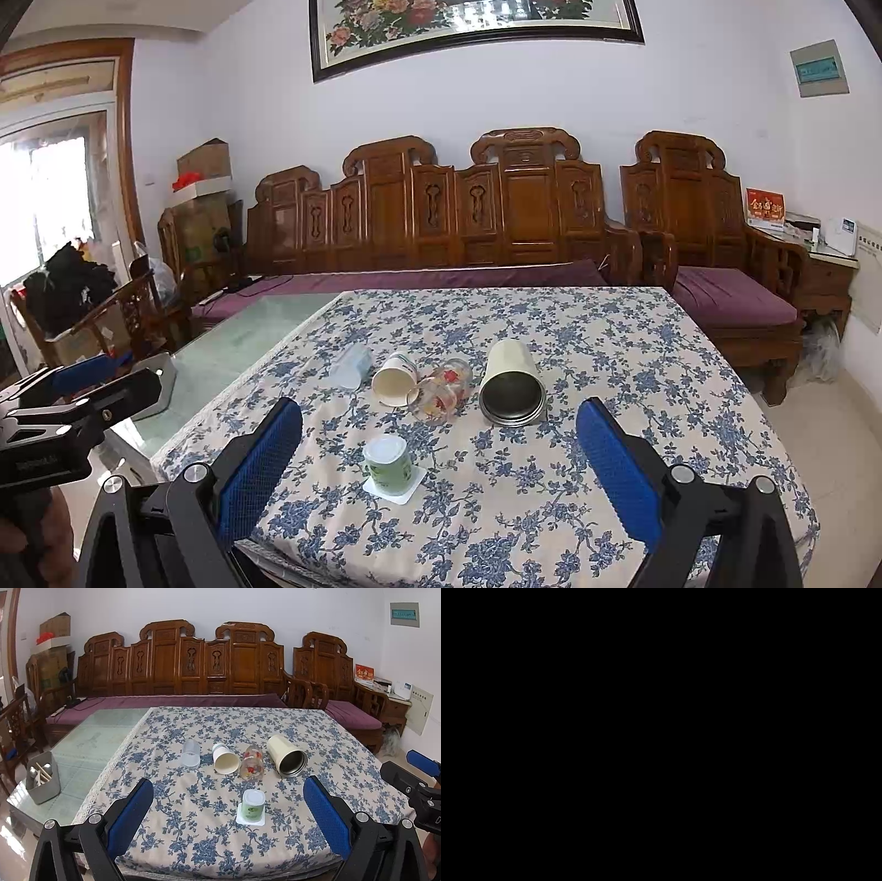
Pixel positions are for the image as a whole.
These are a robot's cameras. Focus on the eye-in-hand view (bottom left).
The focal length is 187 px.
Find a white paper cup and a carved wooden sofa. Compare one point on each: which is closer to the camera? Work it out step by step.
White paper cup: at (225, 758), depth ≈ 49.8 cm
Carved wooden sofa: at (180, 672), depth ≈ 154.1 cm
Depths: 49.8 < 154.1
Answer: white paper cup
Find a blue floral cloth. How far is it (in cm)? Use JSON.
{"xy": [199, 838], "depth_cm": 32.1}
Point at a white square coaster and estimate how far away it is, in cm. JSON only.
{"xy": [250, 820], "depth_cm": 36.1}
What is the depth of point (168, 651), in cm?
149.6
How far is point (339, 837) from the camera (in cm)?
6.4
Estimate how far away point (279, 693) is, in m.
1.588
